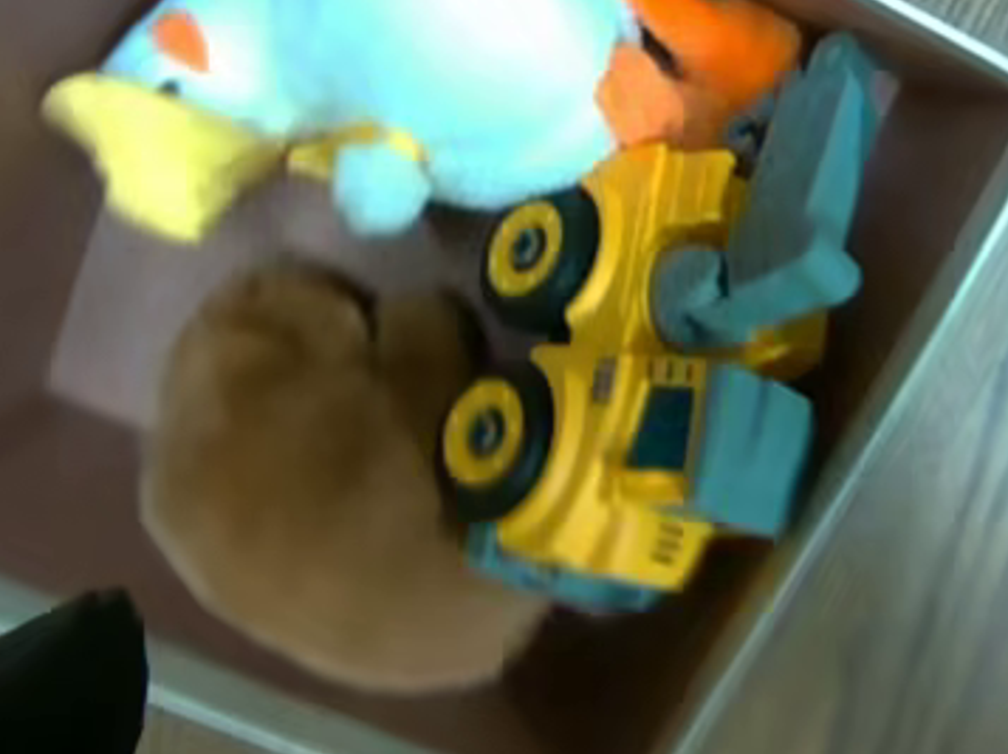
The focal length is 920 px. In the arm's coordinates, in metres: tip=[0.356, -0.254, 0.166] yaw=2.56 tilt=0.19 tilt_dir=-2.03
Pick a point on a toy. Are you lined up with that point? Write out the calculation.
Toy: at (622, 444)
Spot straight below the gripper: (605, 347)
Error right in the picture ~ 0.004 m
Error up in the picture ~ -0.019 m
Picture right, in the arm's axes = (cos(yaw), sin(yaw)) = (cos(2.56), sin(2.56)) = (-0.836, 0.549)
Picture up, in the arm's axes = (-sin(yaw), cos(yaw)) = (-0.549, -0.836)
Move = error right * picture right + error up * picture up = 0.004 * (-0.836, 0.549) + (-0.019) * (-0.549, -0.836) = (0.007, 0.018) m
Target = tip + move = (0.356, -0.254) + (0.007, 0.018) = (0.363, -0.236) m
Distance to move = sqrt(0.007**2 + 0.018**2) = 0.019 m
Lined up (within 0.02 m)? 0.019 < 0.02, so yes
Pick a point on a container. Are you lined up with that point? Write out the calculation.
Container: at (12, 309)
Spot straight below the gripper: (605, 347)
Error right in the picture ~ -0.149 m
Error up in the picture ~ -0.005 m (measured in the arm's xy plane; from this camera angle, the point appears above the landing spot)
Picture right, in the arm's axes = (cos(yaw), sin(yaw)) = (cos(2.56), sin(2.56)) = (-0.836, 0.549)
Picture up, in the arm's axes = (-sin(yaw), cos(yaw)) = (-0.549, -0.836)
Move = error right * picture right + error up * picture up = -0.149 * (-0.836, 0.549) + (-0.005) * (-0.549, -0.836) = (0.127, -0.078) m
Target = tip + move = (0.356, -0.254) + (0.127, -0.078) = (0.483, -0.332) m
Distance to move = sqrt(0.127**2 + (-0.078)**2) = 0.149 m
Lined up (within 0.02 m)? 0.149 >= 0.02, so no
